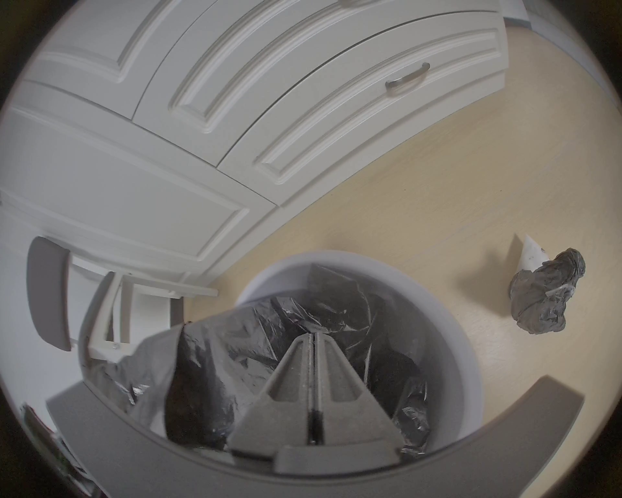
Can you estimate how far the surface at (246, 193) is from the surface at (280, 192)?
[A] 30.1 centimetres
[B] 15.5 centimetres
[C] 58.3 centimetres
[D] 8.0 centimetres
D
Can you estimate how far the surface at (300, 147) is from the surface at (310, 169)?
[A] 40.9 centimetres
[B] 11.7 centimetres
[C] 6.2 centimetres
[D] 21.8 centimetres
C
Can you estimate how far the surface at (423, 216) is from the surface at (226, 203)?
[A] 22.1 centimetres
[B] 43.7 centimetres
B
